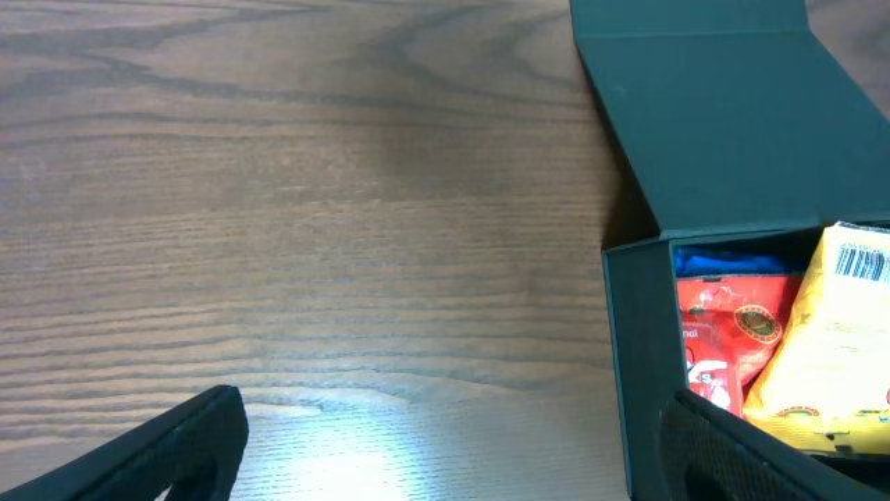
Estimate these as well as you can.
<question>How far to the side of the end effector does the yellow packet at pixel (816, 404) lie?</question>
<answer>Something like 23.6 cm right.</answer>
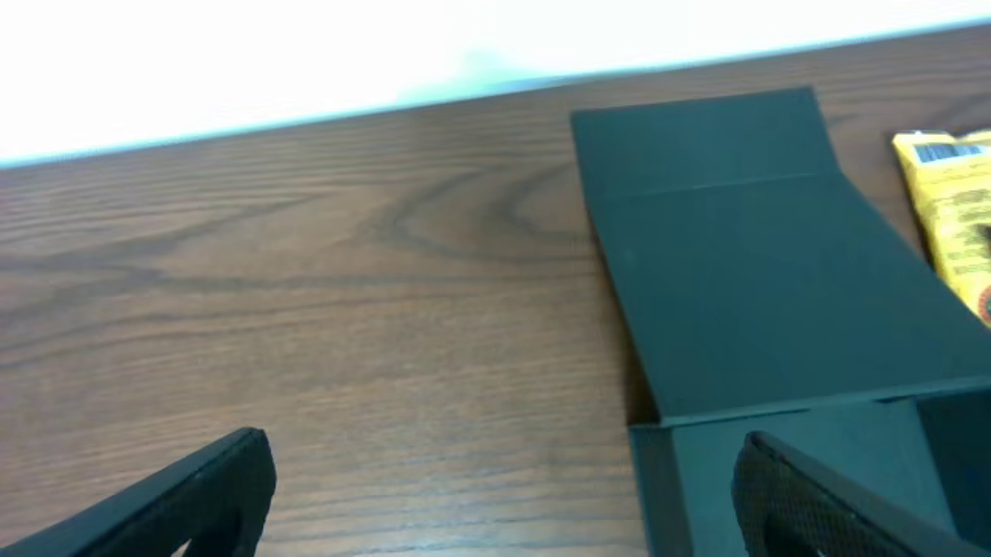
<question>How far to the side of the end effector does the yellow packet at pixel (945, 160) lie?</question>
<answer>Something like 32.8 cm right.</answer>
